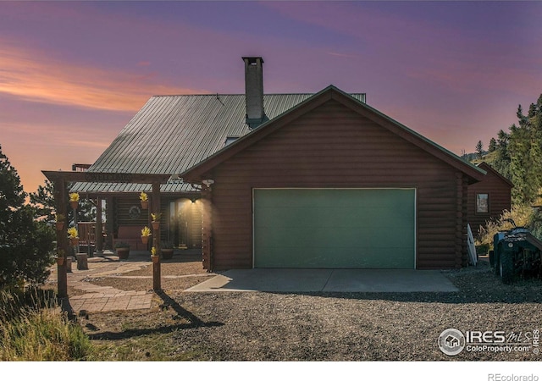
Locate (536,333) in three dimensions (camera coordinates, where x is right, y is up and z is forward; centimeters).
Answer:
(377, -203, 758)

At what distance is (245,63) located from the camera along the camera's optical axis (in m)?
24.0

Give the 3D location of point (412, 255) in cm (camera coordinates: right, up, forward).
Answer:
(383, -176, 1450)

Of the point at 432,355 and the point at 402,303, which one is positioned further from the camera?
the point at 402,303

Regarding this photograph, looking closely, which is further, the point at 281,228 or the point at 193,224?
the point at 193,224

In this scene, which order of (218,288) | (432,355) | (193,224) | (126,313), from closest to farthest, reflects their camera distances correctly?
(432,355) → (126,313) → (218,288) → (193,224)

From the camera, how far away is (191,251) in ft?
70.4

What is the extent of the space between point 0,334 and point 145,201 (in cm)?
445

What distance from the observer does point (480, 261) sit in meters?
16.3

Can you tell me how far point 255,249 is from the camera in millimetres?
15031

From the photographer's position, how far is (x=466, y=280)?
12289mm

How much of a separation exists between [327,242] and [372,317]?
5868 mm

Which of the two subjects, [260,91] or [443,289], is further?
[260,91]

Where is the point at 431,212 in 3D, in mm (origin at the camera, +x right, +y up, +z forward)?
(4316, -581, 14367)

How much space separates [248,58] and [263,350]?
18.6 metres

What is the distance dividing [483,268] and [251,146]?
277 inches

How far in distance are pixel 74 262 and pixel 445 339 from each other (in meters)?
15.2

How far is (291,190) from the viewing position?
14.8m

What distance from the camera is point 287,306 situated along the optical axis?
9.82m

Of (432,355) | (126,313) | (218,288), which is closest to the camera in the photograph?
(432,355)

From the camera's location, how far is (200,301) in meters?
10.6

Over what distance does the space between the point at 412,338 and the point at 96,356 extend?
4.38 metres

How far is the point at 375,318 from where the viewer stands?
8.75 meters
